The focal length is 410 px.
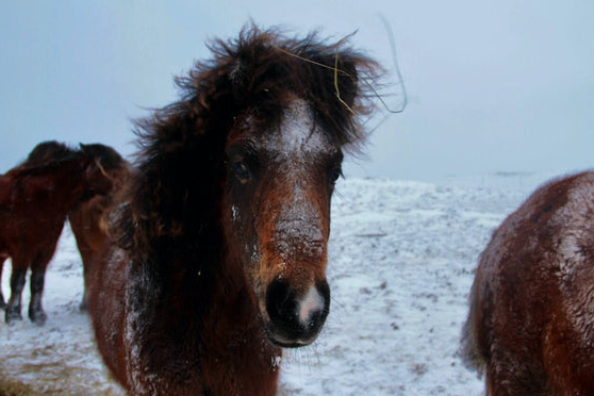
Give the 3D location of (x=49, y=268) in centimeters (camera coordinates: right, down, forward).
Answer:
(-584, 167, 960)

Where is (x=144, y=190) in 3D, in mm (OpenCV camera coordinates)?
(-791, -42, 2117)

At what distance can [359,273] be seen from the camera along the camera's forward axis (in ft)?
24.8

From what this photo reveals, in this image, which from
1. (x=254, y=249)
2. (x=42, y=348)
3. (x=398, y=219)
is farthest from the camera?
(x=398, y=219)

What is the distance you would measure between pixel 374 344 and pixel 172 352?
3515mm

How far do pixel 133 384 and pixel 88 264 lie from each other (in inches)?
195

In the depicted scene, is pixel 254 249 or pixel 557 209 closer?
pixel 254 249

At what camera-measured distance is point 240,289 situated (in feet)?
6.60

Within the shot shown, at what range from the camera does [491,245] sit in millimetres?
3470

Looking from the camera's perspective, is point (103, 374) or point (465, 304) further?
point (465, 304)

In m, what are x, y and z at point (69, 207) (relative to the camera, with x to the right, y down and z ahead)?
(-3.77, 0.15, 6.75)

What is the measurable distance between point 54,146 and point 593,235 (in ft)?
24.3

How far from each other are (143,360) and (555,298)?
7.79ft

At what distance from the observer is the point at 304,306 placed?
4.35 feet

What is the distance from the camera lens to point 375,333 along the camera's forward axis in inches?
204

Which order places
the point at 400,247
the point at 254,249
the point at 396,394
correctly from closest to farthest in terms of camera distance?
the point at 254,249, the point at 396,394, the point at 400,247

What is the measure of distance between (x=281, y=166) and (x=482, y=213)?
10779 millimetres

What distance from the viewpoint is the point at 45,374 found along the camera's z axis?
14.7ft

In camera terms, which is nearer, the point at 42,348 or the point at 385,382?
the point at 385,382

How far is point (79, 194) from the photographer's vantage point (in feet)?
22.2

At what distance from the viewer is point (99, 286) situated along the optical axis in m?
3.29

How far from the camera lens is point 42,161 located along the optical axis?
678 cm

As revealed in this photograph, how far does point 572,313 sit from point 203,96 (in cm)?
233
